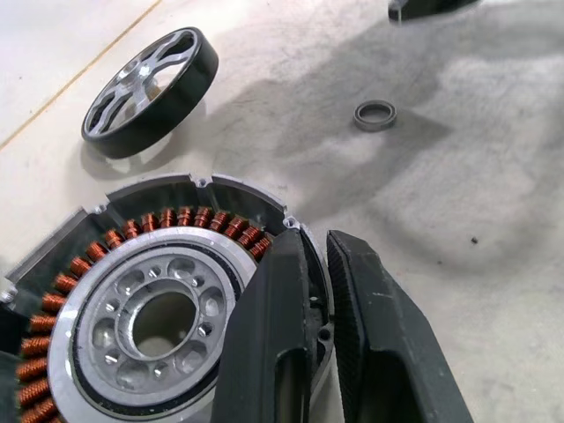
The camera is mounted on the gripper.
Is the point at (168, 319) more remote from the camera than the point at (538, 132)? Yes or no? No
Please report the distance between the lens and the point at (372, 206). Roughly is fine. 132 mm
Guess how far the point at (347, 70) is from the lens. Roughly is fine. 189 mm
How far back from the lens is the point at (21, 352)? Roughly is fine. 100 mm
